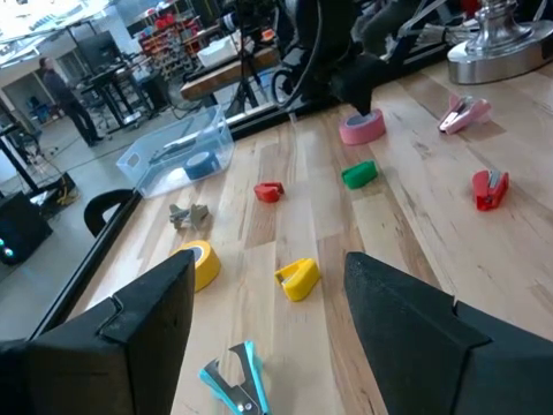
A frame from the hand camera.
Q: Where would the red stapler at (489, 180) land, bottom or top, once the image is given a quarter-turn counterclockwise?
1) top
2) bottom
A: 1
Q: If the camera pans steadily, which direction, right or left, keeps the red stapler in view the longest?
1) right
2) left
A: 1
